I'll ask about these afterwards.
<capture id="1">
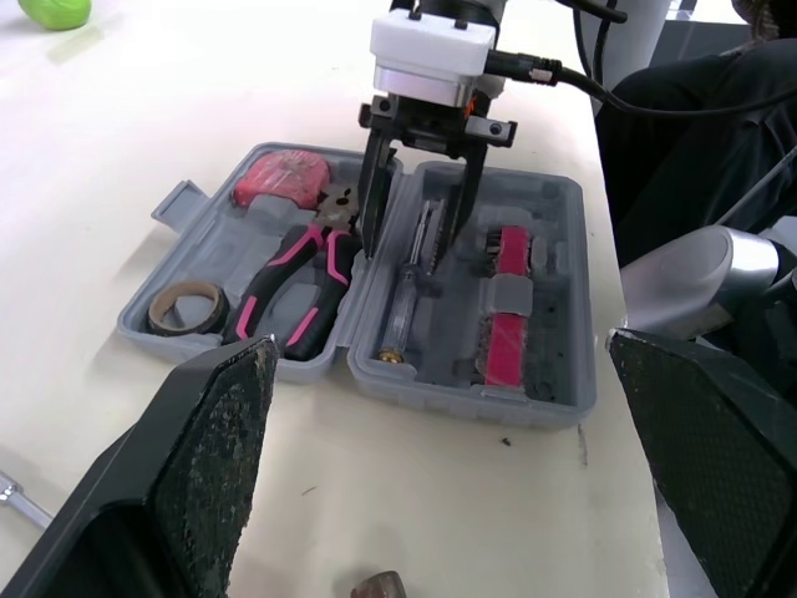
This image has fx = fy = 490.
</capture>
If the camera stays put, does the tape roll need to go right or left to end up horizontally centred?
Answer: right
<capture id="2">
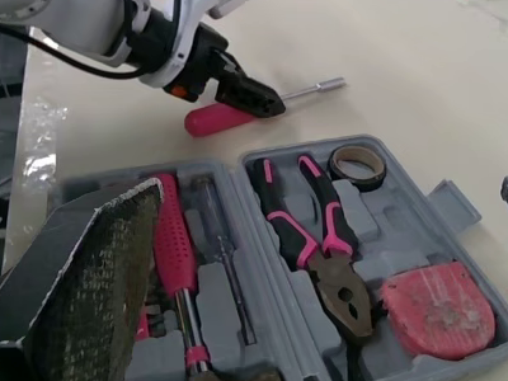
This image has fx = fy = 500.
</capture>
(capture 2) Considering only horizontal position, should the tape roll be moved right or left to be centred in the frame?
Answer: left
